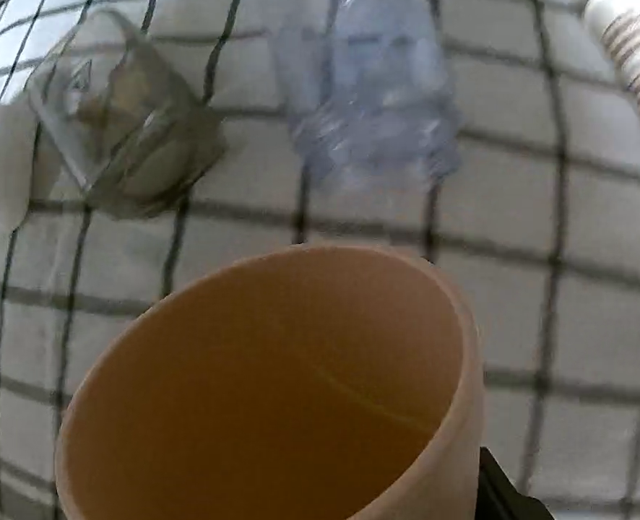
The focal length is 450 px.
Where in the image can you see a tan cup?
[271,454]

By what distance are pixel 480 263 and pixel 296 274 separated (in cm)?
10.8

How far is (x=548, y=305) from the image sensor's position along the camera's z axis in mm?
173

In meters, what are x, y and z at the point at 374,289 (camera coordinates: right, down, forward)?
(0.012, 0.006, 0.094)

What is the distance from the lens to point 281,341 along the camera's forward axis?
0.109m

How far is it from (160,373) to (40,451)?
17.5 cm

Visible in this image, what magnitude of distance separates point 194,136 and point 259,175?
0.129ft

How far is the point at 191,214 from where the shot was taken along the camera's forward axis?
0.675 ft

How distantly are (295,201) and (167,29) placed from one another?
0.478ft

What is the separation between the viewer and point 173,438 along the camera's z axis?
0.095 metres

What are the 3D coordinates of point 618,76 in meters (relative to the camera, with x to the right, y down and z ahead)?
(0.158, -0.107, 0.187)

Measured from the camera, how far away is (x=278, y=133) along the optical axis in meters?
0.207

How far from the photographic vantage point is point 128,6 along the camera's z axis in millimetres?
246

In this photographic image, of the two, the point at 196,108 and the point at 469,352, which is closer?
the point at 469,352

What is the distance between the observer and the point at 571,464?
157mm

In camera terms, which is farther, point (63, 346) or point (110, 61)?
point (63, 346)

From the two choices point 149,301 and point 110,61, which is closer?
point 110,61

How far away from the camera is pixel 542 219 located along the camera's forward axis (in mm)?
180

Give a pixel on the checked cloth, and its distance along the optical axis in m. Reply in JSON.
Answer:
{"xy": [603, 345], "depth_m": 0.165}
